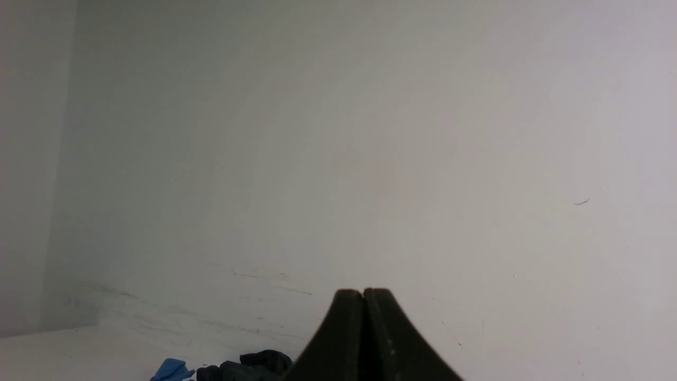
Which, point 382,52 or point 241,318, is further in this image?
point 241,318

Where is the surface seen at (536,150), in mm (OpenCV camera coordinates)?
(259, -67, 666)

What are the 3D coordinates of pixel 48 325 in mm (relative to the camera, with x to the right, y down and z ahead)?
(-850, 358, 1364)

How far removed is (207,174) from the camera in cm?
103.4

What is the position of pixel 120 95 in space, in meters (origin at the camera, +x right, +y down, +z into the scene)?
(-0.552, -0.251, 1.168)

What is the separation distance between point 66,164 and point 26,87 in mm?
214

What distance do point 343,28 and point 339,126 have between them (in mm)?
168

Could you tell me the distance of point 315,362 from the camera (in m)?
0.08

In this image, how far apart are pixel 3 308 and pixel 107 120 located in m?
0.58

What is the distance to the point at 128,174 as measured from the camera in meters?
1.17

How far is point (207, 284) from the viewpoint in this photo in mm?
1073

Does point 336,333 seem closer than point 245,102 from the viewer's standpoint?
Yes

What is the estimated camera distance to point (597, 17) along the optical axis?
623mm

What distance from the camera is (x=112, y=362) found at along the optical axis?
3.564ft

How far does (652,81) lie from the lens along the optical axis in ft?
1.94

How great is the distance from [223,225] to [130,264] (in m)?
0.33

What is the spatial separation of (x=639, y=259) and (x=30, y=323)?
1483 millimetres

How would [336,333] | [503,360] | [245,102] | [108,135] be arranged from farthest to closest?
1. [108,135]
2. [245,102]
3. [503,360]
4. [336,333]

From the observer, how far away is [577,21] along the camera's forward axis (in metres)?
0.64

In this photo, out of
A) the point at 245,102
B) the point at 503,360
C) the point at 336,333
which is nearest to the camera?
the point at 336,333

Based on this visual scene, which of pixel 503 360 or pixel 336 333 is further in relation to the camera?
pixel 503 360

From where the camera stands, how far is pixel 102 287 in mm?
1244

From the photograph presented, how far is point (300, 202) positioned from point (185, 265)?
1.205ft
